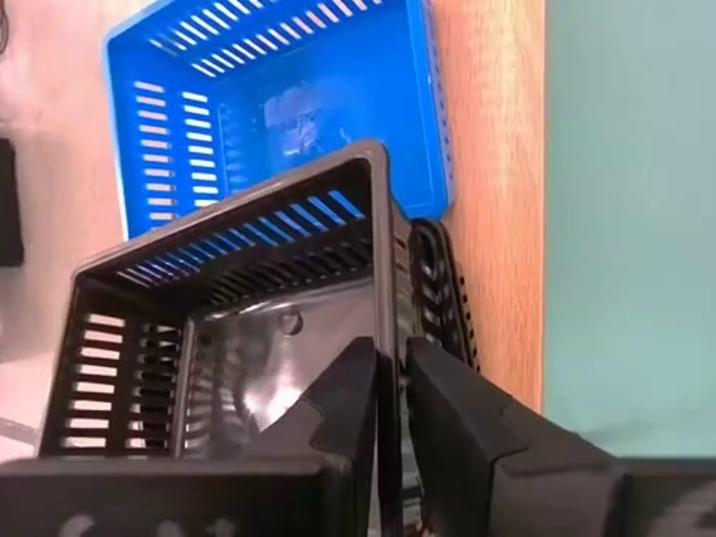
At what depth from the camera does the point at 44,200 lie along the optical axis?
2013 mm

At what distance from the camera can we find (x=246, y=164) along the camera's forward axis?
11.01 inches

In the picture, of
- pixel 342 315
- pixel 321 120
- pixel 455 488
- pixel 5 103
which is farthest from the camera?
pixel 5 103

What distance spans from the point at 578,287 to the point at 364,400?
11.63 inches

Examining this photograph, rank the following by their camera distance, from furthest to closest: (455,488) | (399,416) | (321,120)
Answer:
(321,120)
(399,416)
(455,488)

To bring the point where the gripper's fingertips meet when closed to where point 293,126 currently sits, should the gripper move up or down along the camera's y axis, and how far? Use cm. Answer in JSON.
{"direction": "up", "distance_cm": 9.9}

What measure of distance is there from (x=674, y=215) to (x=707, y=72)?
0.085 meters

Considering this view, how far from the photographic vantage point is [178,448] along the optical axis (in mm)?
192

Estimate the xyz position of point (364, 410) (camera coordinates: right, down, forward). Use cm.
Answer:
(0.1, 2.1, 7.0)

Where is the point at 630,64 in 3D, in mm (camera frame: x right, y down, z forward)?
(172, -129, 308)

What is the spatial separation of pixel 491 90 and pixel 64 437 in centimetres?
21.4

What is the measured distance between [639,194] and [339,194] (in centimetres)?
25.4

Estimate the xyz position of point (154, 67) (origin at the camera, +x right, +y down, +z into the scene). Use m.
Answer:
(-0.110, -0.108, 0.258)

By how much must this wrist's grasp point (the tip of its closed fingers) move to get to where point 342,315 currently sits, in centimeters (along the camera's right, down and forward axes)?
(-1.3, -0.4, 6.3)

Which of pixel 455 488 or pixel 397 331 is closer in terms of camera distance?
pixel 455 488

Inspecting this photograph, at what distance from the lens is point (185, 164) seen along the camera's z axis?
10.47 inches

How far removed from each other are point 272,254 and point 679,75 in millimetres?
283

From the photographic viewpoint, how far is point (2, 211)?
2.015 metres

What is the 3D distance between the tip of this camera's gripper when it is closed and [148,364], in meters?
0.128

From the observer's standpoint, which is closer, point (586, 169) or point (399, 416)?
point (399, 416)

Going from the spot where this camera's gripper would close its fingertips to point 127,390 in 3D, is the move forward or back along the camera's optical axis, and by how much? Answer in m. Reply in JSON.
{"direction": "forward", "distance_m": 0.077}

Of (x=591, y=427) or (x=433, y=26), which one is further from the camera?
(x=591, y=427)

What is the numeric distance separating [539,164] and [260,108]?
0.521 ft

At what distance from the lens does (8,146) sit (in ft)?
6.841

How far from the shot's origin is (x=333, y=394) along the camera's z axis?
75 millimetres

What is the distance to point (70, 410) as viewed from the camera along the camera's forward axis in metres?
0.171

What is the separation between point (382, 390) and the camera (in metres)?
0.098
